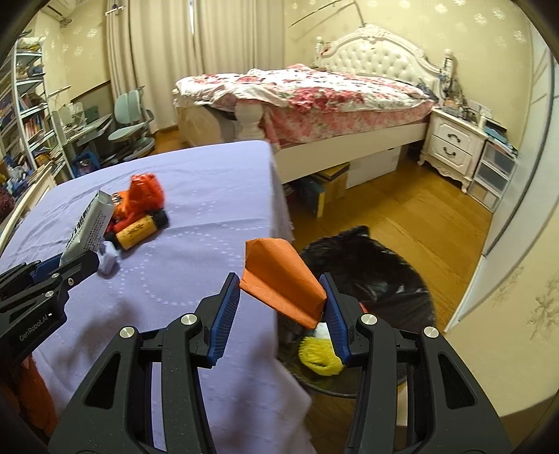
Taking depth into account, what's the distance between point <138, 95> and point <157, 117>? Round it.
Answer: About 0.6 m
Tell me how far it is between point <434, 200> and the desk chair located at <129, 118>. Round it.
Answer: About 3.1 m
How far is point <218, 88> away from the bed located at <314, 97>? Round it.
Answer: About 0.4 m
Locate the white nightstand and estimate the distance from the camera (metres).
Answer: <454, 146>, 1.2 m
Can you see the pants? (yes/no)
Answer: No
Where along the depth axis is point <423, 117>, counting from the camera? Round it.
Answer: About 1.3 m
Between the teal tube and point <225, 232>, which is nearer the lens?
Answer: This photo doesn't show any teal tube.
